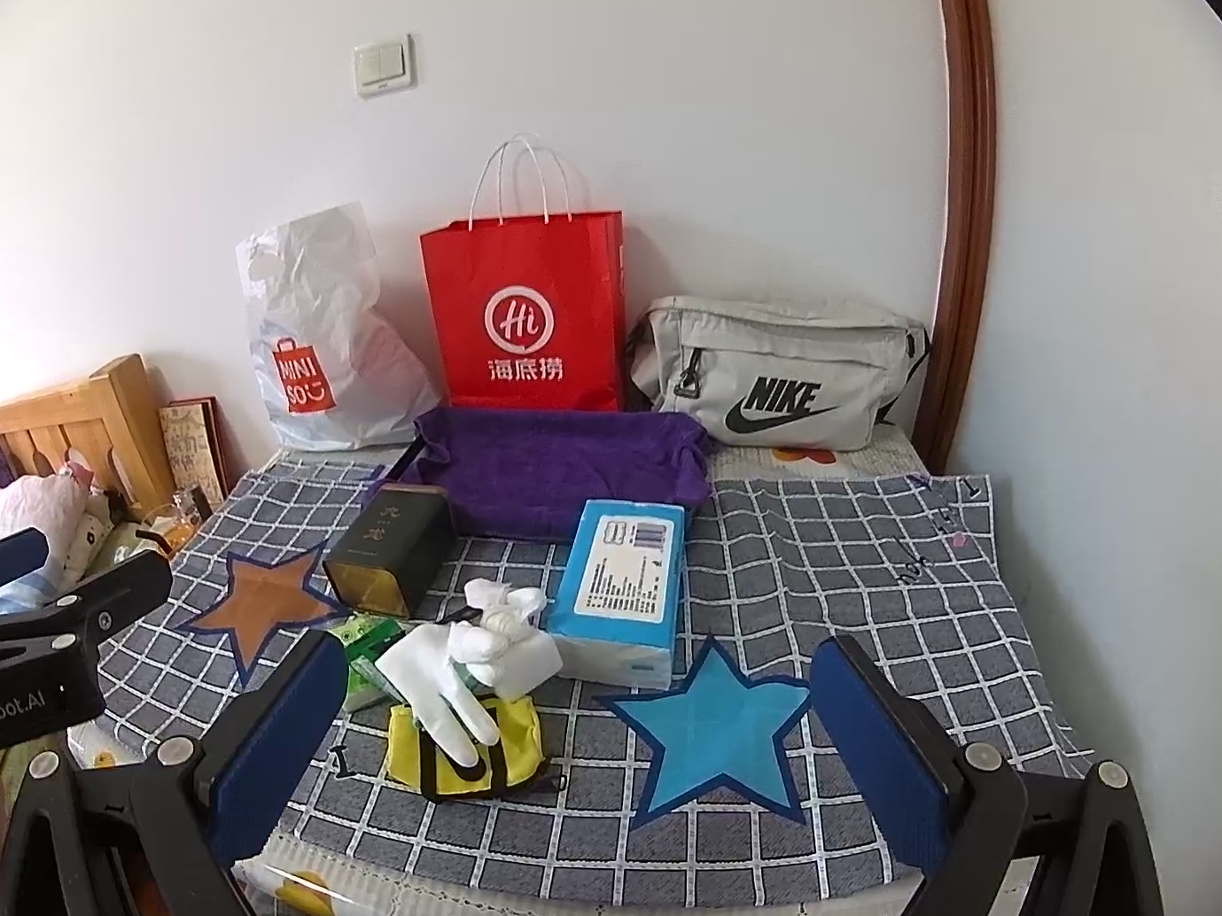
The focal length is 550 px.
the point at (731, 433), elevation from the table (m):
0.019
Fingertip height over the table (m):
0.246
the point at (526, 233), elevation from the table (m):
0.260
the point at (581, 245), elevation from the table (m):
0.243
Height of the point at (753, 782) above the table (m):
0.000
